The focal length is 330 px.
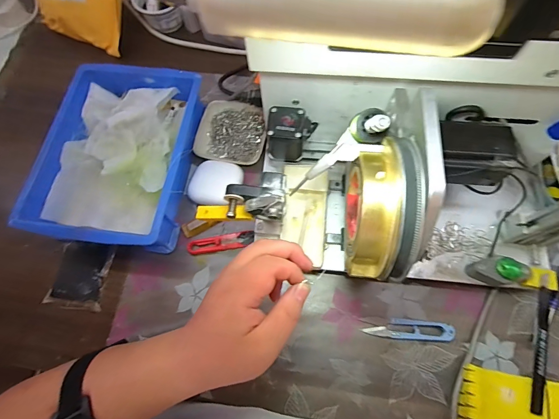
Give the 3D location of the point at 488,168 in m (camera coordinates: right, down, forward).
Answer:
(0.211, -0.042, 0.334)

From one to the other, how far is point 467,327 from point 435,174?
25.1cm

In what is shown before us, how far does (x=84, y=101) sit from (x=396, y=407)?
0.55m

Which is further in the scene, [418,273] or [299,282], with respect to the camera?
[418,273]

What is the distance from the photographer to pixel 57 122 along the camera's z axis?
0.42m

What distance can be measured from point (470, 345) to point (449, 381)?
1.83 inches

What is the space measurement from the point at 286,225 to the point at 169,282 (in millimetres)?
164

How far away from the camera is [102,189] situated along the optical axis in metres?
0.44

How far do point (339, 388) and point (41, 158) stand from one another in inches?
17.70

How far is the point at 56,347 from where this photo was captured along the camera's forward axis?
41.8 centimetres

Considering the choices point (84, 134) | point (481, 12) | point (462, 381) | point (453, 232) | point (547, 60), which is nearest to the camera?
point (481, 12)

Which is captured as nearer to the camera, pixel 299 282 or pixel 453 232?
pixel 299 282

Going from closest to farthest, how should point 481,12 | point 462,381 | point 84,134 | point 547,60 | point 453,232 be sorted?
point 481,12 → point 547,60 → point 462,381 → point 453,232 → point 84,134

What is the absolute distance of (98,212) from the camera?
0.44 m

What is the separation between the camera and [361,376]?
1.260 feet

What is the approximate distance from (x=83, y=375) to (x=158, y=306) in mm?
132

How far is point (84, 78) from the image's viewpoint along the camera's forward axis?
455 mm

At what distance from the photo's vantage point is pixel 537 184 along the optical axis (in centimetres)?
40.8

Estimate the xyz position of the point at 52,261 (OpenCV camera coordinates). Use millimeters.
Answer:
(-298, 68, 436)

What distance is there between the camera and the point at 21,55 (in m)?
0.58

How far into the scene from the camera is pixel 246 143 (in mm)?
471

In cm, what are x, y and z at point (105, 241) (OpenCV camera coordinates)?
(-20.2, 3.6, 38.3)

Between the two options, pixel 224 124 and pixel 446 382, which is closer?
pixel 446 382
